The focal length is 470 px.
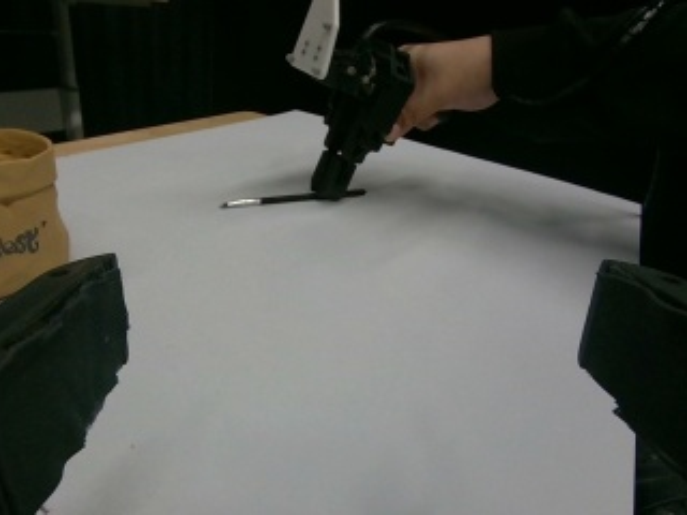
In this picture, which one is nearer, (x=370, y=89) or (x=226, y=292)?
(x=226, y=292)

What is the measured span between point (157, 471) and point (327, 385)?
88 mm

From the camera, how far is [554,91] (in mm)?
388

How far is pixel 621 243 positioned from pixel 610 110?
0.466ft

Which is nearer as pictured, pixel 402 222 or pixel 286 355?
pixel 286 355

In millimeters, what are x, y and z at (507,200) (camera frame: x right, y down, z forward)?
(178, -62, 524)

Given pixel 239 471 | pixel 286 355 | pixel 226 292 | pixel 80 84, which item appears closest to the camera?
pixel 239 471

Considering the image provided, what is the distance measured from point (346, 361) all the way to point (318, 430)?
50 mm

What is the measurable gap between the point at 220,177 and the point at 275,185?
0.056 m

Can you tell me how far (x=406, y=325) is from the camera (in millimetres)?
287

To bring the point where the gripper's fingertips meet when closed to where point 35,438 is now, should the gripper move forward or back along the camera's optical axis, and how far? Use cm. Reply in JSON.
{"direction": "back", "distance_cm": 5.4}

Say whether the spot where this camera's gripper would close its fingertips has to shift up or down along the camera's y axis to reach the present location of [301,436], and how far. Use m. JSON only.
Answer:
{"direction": "down", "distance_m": 0.070}

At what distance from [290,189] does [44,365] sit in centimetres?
39.8

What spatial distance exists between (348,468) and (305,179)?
342 millimetres

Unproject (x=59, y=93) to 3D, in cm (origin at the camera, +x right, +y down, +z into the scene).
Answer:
(-99.5, -57.5, 155.0)

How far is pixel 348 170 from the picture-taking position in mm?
428

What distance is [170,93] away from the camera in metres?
2.390

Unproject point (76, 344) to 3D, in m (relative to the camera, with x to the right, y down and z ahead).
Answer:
(-0.042, 0.014, 0.069)

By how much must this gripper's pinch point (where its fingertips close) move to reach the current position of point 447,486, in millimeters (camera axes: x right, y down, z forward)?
(41, 86, 79)

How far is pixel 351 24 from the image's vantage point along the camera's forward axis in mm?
1316

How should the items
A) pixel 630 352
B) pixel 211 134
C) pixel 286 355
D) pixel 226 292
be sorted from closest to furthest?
pixel 630 352 → pixel 286 355 → pixel 226 292 → pixel 211 134

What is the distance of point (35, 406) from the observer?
0.060 metres

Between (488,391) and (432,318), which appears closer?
(488,391)

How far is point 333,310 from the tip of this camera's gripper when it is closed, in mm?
177

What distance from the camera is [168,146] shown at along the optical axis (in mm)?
511

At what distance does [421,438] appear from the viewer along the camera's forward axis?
212mm

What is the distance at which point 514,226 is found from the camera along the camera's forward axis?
0.459 meters
